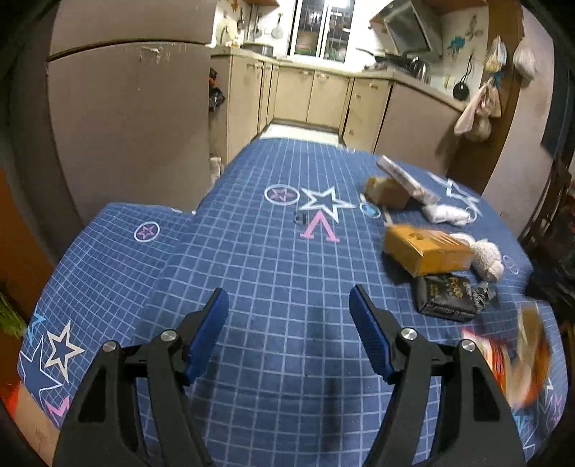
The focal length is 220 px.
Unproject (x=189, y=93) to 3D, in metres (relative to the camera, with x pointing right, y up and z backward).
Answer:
(-0.298, 0.426, -0.503)

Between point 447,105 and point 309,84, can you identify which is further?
point 309,84

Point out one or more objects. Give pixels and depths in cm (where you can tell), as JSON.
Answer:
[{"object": "yellow box", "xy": [428, 248], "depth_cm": 15.4}, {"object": "black packet", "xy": [447, 298], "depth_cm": 14.6}, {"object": "large grey fridge", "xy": [126, 108], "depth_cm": 30.3}, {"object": "blue star-patterned tablecloth", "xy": [252, 273], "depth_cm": 16.7}, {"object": "dark chair", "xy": [550, 214]}, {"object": "blurred orange wrapper", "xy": [518, 363]}]

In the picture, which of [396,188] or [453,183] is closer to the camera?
[396,188]

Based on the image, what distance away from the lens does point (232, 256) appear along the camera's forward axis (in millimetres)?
177

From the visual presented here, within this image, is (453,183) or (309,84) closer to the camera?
(453,183)

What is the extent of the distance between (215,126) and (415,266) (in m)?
1.176

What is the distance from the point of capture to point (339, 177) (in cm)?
30.9

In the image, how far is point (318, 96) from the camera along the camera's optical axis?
2.101 m

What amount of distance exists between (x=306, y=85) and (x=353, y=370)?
261.2 cm

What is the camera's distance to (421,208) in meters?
0.276

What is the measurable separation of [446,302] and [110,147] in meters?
0.570

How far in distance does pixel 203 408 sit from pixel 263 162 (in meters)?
0.304

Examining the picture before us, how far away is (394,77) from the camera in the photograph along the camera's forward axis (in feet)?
2.514

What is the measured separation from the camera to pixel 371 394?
0.106m

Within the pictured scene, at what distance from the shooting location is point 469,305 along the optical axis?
0.140 m

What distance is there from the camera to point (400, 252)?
0.574 ft

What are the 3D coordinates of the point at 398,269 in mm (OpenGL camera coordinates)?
(102, -30, -188)
